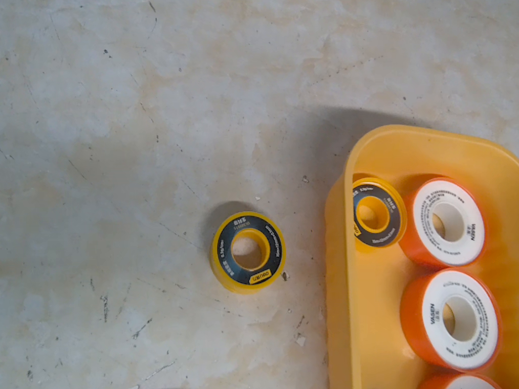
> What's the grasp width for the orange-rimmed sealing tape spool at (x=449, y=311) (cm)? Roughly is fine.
8 centimetres or so.
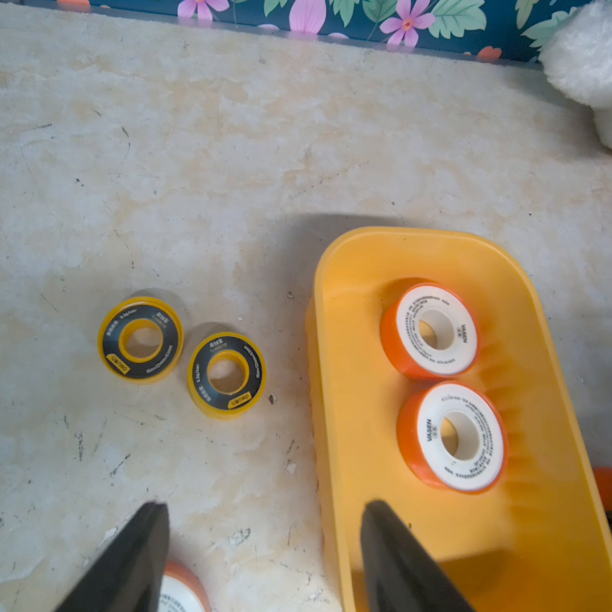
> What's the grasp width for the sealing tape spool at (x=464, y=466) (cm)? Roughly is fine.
7 centimetres or so.
